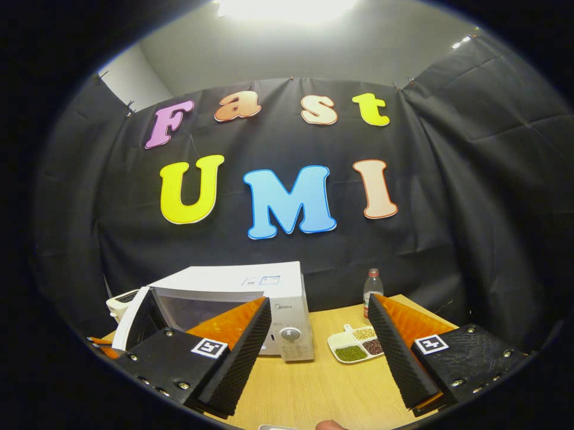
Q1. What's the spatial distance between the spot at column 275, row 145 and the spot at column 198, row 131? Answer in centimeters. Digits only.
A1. 40.8

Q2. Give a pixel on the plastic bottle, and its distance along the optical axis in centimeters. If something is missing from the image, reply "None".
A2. column 371, row 287, 49.6 cm

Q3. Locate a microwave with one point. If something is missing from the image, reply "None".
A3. column 243, row 292

